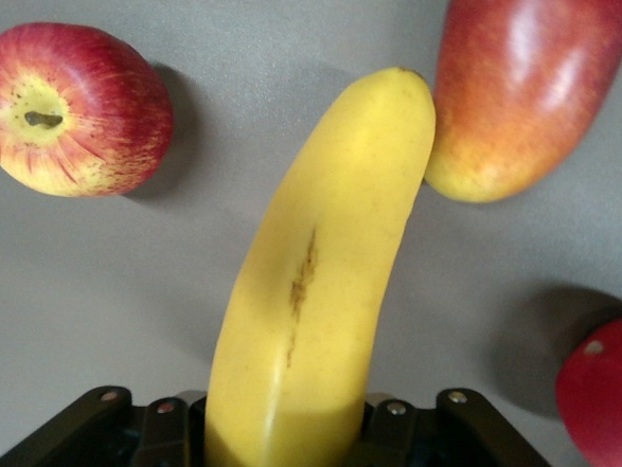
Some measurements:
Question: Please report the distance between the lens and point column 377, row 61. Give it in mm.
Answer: ~195 millimetres

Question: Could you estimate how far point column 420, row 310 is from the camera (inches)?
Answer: ~8.7 inches

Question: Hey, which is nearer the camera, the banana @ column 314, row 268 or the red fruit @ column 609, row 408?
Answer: the banana

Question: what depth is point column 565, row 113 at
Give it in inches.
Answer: ~5.8 inches

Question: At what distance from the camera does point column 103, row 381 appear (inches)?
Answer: ~10.1 inches

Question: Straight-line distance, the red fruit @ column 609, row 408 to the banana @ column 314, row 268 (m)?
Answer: ~0.144 metres

